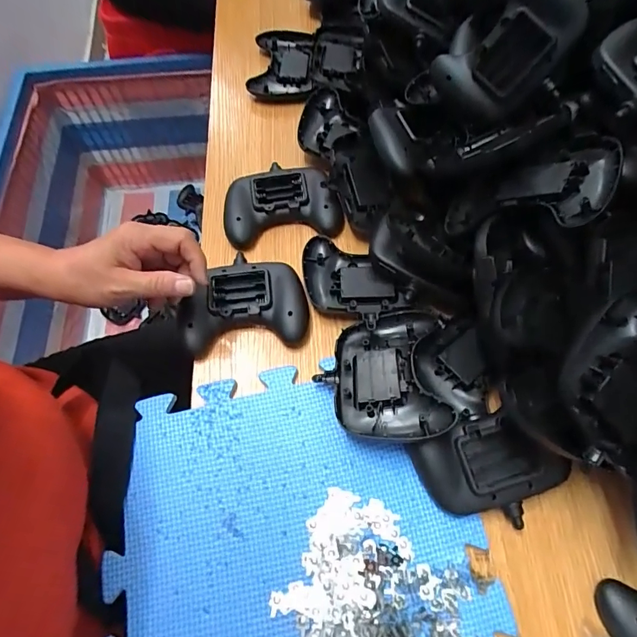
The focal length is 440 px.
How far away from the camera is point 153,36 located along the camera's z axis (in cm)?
102.9

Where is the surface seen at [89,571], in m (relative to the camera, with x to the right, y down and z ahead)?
(-0.176, 0.195, 0.337)

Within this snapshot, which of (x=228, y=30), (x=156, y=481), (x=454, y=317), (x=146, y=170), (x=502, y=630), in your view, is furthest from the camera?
(x=146, y=170)

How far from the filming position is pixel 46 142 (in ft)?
3.698

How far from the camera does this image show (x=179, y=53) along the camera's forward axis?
3.346 ft

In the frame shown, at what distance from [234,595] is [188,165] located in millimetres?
1244

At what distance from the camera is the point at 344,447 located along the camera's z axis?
1.170 feet

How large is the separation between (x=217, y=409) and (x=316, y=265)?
0.173 m

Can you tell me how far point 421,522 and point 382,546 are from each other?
35 millimetres

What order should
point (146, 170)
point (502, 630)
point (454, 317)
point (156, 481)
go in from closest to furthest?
point (502, 630), point (156, 481), point (454, 317), point (146, 170)

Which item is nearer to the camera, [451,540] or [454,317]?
[451,540]

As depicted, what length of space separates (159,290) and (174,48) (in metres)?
0.935

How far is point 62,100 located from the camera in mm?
1105

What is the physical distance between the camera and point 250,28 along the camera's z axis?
0.696 meters

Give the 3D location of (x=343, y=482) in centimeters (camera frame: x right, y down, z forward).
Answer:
(2.0, 12.9, 34.6)

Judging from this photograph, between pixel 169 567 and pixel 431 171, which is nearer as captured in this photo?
pixel 169 567

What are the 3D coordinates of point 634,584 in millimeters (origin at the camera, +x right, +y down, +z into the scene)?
(231, 195, 320)

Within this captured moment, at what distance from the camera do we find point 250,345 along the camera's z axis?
1.354 feet

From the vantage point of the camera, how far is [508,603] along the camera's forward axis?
313 mm

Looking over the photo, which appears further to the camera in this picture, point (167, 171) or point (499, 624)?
point (167, 171)

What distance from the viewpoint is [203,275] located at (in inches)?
14.36

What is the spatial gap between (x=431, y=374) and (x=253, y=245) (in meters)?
0.218

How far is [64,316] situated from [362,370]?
100.3 centimetres
